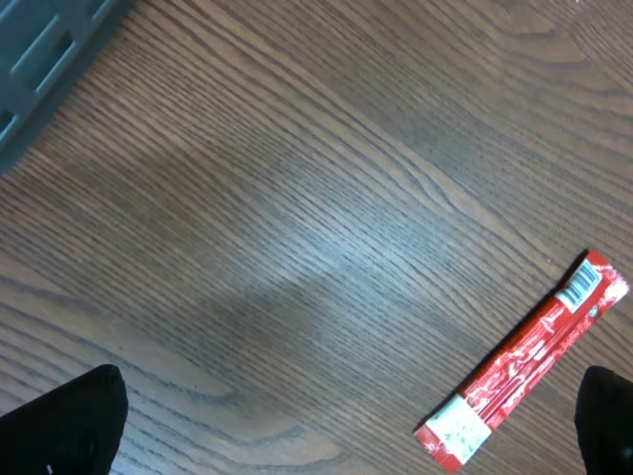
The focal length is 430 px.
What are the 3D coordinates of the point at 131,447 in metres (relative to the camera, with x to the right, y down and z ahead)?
(-0.090, 0.103, 0.214)

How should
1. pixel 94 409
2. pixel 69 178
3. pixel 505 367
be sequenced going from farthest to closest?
pixel 505 367 > pixel 69 178 > pixel 94 409

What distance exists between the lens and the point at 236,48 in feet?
0.744

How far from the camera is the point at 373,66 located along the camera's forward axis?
0.238 metres

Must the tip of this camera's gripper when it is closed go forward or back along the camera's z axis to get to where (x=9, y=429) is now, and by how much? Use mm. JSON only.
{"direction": "back", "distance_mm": 26}

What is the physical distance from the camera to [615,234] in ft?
0.851

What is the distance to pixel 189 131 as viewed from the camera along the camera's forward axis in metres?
0.222

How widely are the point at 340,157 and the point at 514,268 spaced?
123mm

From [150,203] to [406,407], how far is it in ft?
0.569

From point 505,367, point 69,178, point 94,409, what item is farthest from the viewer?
point 505,367

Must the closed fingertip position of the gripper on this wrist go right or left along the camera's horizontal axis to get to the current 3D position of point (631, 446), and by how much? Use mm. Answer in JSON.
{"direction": "right", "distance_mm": 48}

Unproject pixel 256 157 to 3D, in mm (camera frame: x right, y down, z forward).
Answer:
(-31, -42, 226)

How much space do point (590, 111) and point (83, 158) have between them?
293 millimetres

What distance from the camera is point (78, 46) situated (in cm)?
17.3

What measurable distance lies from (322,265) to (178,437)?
0.112 meters

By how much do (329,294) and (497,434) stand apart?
0.430ft

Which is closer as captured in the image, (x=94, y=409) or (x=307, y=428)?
(x=94, y=409)

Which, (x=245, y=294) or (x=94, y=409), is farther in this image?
(x=245, y=294)

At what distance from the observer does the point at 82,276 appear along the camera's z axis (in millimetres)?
212

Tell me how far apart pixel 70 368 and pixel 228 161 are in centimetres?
12.5

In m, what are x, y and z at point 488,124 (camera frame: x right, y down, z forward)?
(0.102, -0.067, 0.248)

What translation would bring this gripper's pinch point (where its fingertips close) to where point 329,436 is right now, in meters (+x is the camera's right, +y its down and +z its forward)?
(0.001, 0.072, 0.133)

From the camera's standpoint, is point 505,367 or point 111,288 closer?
point 111,288

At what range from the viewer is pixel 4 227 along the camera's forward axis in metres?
0.208

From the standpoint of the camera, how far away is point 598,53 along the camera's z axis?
0.262 metres

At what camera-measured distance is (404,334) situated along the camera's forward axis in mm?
236

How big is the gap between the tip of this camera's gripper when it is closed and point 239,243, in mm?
140
